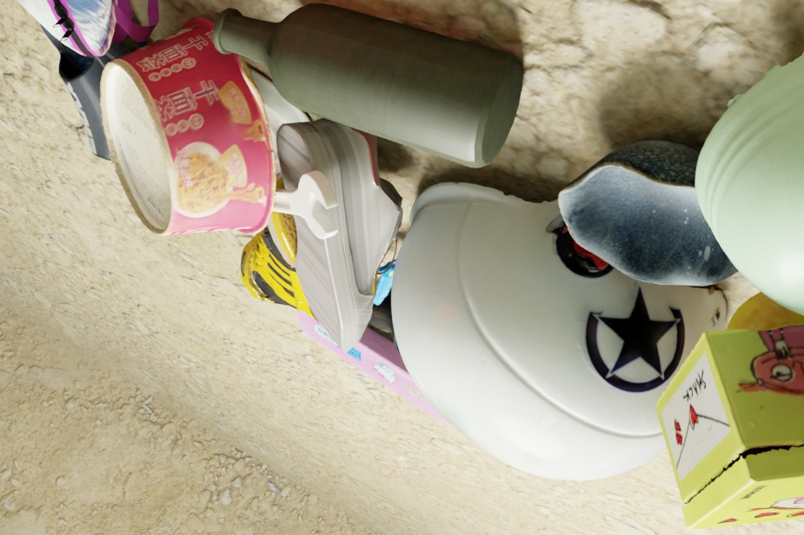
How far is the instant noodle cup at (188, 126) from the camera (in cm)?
62.6
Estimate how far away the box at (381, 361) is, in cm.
93.3
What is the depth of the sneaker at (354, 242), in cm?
65.5
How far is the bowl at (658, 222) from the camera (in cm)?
48.1
